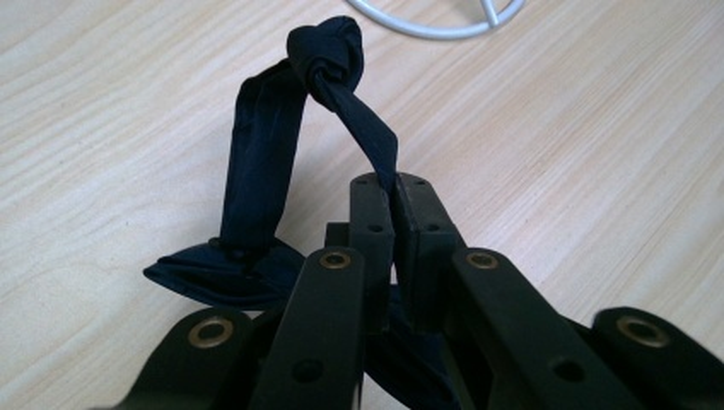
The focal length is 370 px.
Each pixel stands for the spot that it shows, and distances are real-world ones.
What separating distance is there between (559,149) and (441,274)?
15.9cm

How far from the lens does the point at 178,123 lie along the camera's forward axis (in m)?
0.173

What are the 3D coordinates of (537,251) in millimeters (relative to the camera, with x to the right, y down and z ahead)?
(90, 24, 190)

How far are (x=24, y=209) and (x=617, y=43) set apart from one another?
0.326 metres

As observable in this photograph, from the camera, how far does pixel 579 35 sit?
22.5 centimetres

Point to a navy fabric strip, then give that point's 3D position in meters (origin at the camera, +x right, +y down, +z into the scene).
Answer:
(282,161), at (-0.031, -0.017, 0.145)

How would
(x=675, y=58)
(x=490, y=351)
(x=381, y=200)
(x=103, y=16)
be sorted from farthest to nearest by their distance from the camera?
(x=675, y=58) > (x=103, y=16) > (x=381, y=200) > (x=490, y=351)

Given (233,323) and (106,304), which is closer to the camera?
(233,323)

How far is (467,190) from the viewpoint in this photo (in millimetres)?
191

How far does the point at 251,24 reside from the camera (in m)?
0.191

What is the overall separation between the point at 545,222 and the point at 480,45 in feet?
0.348

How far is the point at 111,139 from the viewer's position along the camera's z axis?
0.548 feet

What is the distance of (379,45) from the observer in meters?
0.200

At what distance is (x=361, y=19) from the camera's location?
0.660ft

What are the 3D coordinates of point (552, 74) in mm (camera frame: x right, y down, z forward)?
(111, -77, 215)

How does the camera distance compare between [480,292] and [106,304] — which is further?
[106,304]

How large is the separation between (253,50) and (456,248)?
0.513 feet

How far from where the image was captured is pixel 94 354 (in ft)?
0.485
